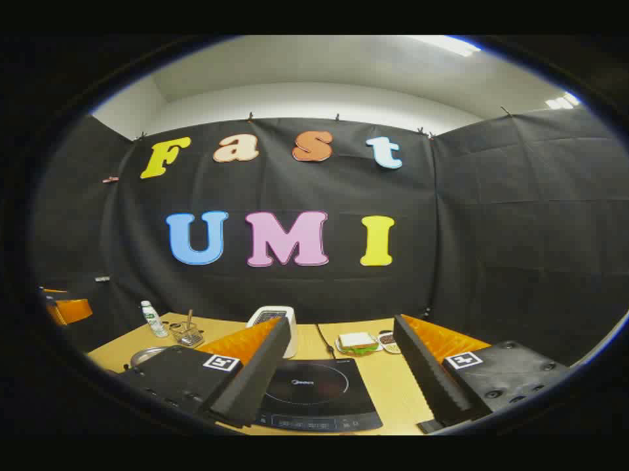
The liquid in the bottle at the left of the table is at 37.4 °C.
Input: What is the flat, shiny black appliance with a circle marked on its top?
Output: An induction cooktop
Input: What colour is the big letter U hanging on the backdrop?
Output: The letter U is blue.
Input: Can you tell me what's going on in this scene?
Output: A pair of black and orange gripper fingers reaches over a wooden table holding a black cooktop, a bottle, a sandwich and a few other items. Behind the table hangs a dark curtain with colourful letters spelling "Fast UMI".
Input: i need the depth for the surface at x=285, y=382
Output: 34.8 cm
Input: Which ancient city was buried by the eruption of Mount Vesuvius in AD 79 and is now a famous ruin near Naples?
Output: Pompeii was buried by the eruption of Mount Vesuvius in AD 79.
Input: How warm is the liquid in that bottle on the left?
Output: The liquid in the bottle is at 37.4 °C.
